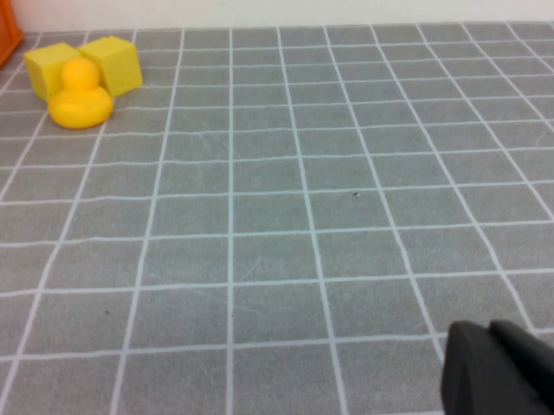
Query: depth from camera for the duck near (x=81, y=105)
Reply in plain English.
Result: In this image, the depth of the duck near (x=81, y=105) is roughly 40.4 centimeters.
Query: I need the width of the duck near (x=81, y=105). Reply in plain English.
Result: The duck near (x=81, y=105) has a width of 4.2 centimeters.
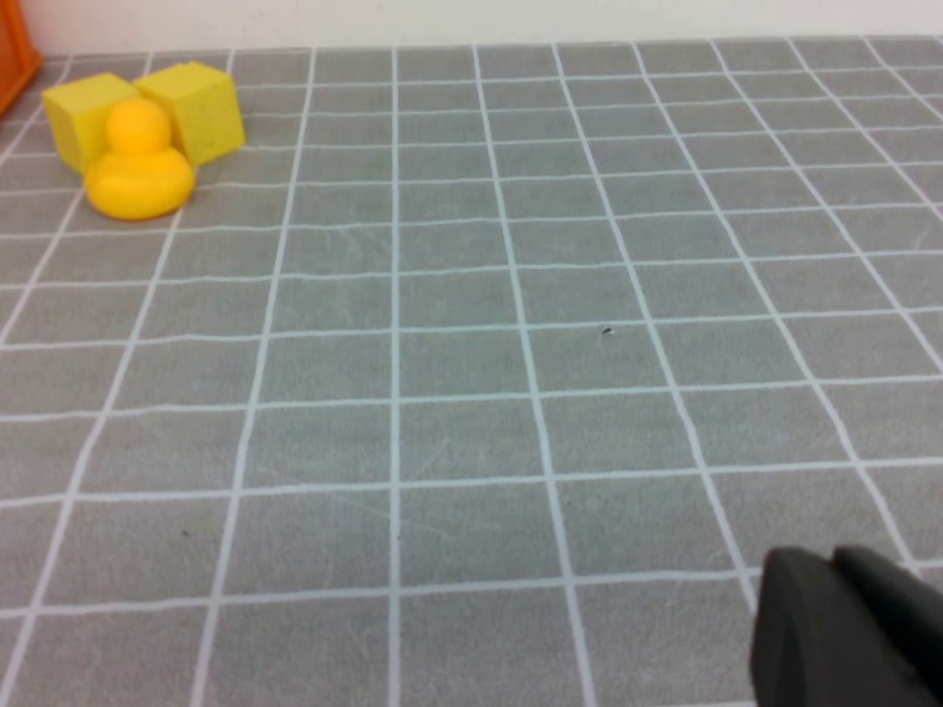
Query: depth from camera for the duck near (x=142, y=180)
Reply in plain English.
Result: In this image, the depth of the duck near (x=142, y=180) is roughly 40.4 centimeters.
